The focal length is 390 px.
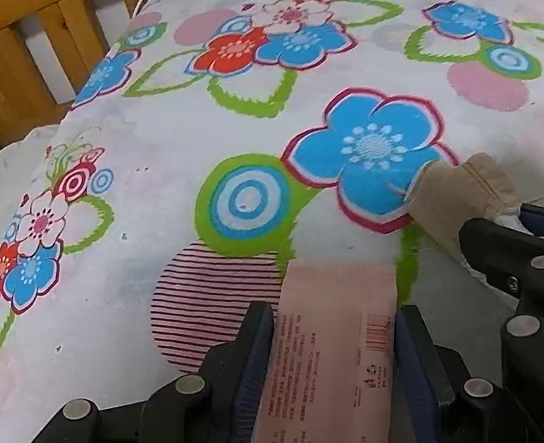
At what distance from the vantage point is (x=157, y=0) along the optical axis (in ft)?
1.272

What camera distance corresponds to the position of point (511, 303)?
4.84 inches

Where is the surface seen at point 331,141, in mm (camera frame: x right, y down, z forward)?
(30, -40, 191)

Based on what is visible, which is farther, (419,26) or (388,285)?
(419,26)

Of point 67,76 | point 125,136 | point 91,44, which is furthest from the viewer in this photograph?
point 67,76

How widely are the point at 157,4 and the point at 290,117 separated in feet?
0.955

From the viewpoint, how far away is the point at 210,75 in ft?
0.824

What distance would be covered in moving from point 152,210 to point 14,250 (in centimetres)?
9.5

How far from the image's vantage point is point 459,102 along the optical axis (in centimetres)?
19.4

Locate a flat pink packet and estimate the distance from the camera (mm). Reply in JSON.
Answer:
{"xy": [327, 403], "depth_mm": 104}

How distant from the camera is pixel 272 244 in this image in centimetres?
16.1

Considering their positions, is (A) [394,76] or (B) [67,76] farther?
(B) [67,76]

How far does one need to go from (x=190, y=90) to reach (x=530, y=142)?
0.689ft

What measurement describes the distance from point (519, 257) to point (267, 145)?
13.6 centimetres

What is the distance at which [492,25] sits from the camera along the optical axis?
0.813 feet

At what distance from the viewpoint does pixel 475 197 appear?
120 mm

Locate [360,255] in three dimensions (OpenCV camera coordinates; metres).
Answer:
(0.035, 0.014, 0.150)

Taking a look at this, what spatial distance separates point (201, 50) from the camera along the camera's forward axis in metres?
0.278
